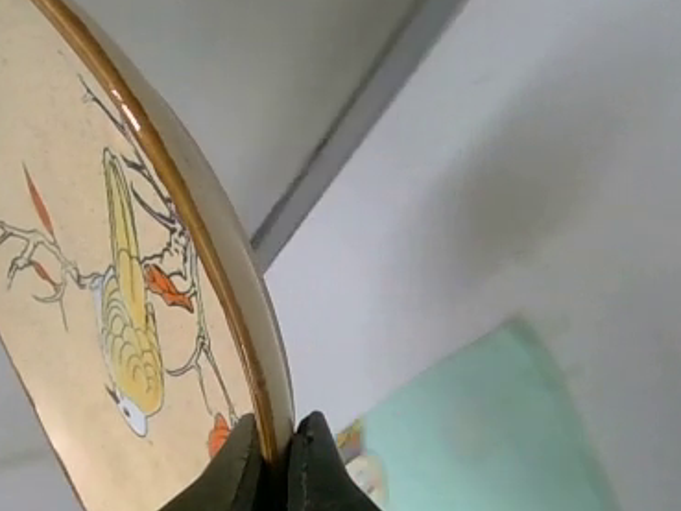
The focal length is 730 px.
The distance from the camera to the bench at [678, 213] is 0.270 metres.
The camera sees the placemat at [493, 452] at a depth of 0.363 metres.
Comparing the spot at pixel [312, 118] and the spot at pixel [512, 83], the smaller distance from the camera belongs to the spot at pixel [512, 83].
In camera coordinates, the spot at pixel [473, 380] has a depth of 0.372 metres.
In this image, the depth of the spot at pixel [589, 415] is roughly 0.310 metres.
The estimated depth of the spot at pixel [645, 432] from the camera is 0.287 metres.
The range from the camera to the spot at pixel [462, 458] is 0.383 metres.
